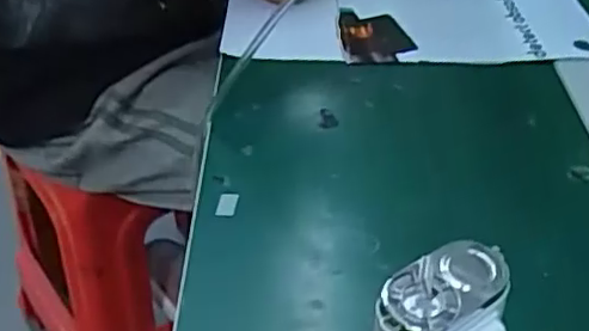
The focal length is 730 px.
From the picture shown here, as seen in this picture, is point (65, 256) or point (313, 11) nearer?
point (313, 11)

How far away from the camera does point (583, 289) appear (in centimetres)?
50.9

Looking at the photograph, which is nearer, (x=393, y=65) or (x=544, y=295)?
(x=544, y=295)

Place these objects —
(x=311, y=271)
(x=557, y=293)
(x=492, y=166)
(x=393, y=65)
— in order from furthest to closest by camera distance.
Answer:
(x=393, y=65) → (x=492, y=166) → (x=557, y=293) → (x=311, y=271)

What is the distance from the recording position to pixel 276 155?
0.537 metres

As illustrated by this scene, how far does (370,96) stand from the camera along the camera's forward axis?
609 mm

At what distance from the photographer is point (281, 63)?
0.644m

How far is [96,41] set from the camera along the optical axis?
2.495 feet

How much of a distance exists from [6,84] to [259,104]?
1.201 ft

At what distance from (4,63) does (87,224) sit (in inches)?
11.39

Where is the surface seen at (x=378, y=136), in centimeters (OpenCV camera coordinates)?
(6.7, -2.3, 57.9)

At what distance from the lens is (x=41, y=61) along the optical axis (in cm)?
78.7

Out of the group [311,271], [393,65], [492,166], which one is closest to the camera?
[311,271]

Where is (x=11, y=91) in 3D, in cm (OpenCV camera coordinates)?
(-30.3, -8.0, 82.0)

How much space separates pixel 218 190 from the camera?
50.1cm

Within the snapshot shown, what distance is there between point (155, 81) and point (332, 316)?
45.9 centimetres

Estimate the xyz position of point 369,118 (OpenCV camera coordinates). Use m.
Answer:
(0.061, -0.038, 0.593)

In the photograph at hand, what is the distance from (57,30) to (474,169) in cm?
44.7

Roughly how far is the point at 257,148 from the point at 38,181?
56.4 centimetres

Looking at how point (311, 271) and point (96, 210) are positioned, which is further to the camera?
point (96, 210)

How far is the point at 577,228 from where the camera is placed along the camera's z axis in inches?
20.19

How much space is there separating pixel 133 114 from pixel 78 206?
0.869ft

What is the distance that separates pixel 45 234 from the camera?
112.7 centimetres
